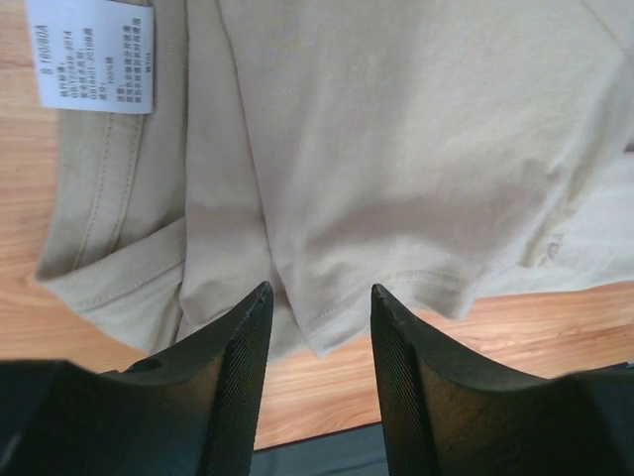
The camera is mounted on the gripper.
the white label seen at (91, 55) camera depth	109 millimetres
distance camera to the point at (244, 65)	128 millimetres
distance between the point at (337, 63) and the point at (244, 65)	32 millimetres
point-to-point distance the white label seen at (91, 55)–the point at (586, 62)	184 millimetres
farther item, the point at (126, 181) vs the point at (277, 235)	the point at (277, 235)
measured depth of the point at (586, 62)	159 millimetres
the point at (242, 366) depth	94 millimetres
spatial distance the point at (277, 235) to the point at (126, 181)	60 millimetres
